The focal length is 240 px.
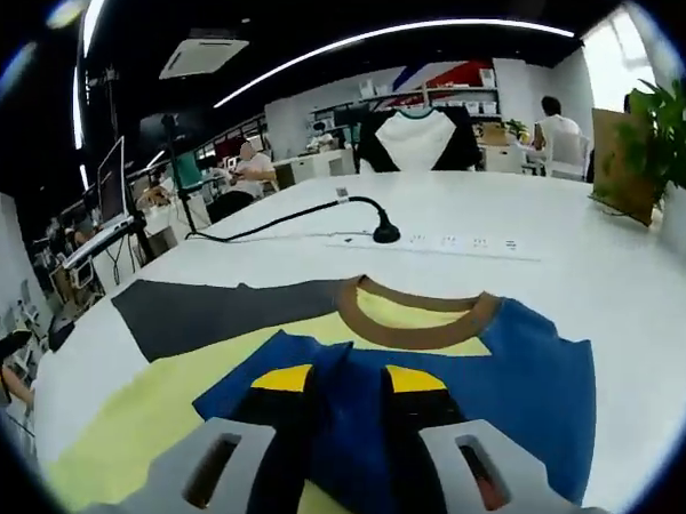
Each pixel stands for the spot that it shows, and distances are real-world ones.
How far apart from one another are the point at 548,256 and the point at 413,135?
77.7 centimetres

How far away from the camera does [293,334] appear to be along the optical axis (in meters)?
0.19

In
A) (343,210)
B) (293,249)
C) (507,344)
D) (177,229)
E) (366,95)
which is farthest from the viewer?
(366,95)

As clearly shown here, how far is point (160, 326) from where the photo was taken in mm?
224

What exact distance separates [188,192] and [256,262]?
1636mm

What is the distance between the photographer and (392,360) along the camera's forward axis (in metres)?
0.15

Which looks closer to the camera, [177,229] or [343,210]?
[343,210]

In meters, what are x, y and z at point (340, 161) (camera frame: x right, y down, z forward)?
(-0.051, -1.552, 3.712)

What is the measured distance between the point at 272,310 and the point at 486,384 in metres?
0.19

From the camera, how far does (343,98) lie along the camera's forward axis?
15.284ft

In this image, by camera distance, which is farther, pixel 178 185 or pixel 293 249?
pixel 178 185

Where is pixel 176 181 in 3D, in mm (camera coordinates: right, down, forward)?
(-1214, -555, 1392)

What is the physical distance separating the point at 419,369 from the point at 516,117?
5.00 m

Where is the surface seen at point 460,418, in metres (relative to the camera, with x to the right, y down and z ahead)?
(0.039, 0.054, 0.060)

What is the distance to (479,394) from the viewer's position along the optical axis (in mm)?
106

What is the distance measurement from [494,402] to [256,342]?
0.18 meters

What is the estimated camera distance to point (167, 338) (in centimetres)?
20.1

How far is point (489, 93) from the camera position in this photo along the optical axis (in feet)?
10.15

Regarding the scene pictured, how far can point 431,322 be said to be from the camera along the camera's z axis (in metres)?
0.17

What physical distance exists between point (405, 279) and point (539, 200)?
408 mm

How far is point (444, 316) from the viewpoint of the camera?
174mm

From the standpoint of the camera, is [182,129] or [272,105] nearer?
[182,129]

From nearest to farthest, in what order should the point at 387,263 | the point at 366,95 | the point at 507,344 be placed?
the point at 507,344
the point at 387,263
the point at 366,95
